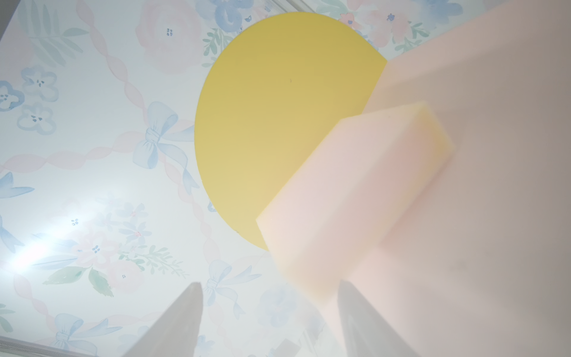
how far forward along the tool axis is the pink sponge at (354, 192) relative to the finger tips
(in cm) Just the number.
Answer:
1.9
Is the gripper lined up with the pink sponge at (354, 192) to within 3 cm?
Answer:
No.
